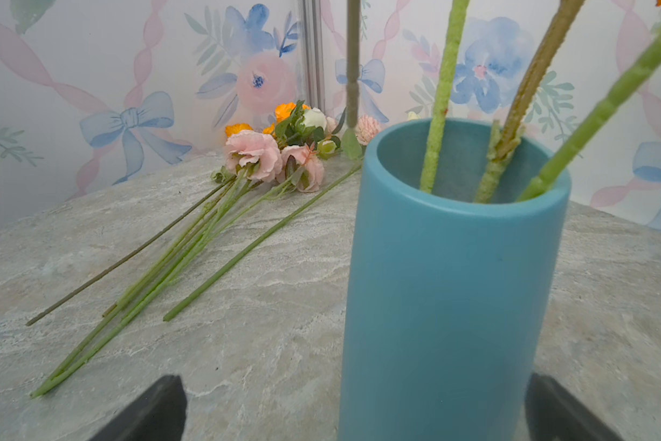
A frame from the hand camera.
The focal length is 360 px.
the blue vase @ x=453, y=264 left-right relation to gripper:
right
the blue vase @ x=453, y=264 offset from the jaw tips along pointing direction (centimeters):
3
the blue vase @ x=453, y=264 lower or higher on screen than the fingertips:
higher
